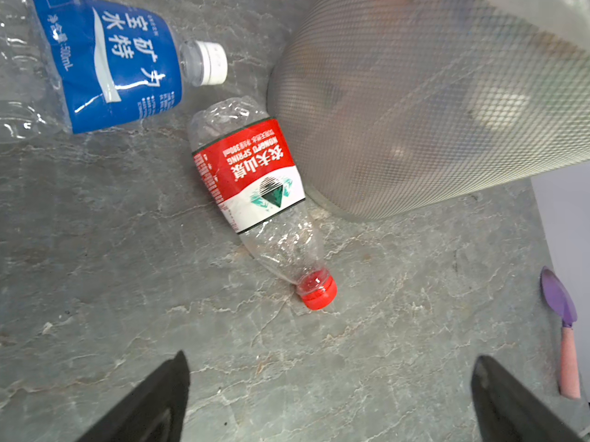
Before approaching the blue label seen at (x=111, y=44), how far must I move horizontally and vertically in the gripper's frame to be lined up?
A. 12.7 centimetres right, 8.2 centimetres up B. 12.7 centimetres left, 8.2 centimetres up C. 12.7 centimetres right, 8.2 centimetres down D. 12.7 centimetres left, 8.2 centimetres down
B.
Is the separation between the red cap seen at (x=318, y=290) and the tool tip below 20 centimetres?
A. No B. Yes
B.
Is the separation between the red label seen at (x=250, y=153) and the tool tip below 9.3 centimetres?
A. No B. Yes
A.
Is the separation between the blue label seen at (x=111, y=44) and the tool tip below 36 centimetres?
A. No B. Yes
B.
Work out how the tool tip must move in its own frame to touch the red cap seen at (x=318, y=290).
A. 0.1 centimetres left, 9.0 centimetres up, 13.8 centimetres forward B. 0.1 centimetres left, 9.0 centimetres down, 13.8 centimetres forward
B.
